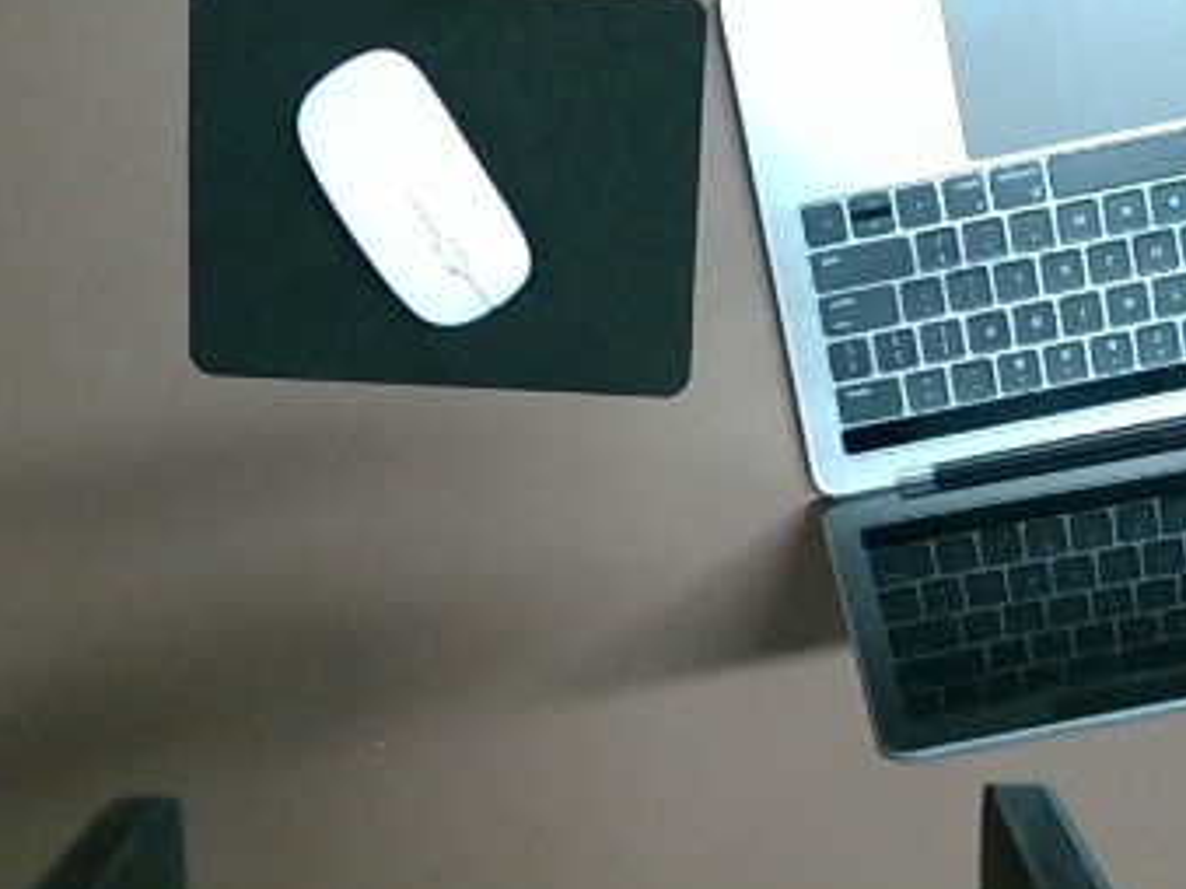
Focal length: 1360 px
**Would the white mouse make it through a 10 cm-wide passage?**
yes

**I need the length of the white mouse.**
about 11.2 cm

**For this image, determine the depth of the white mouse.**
about 52.5 cm

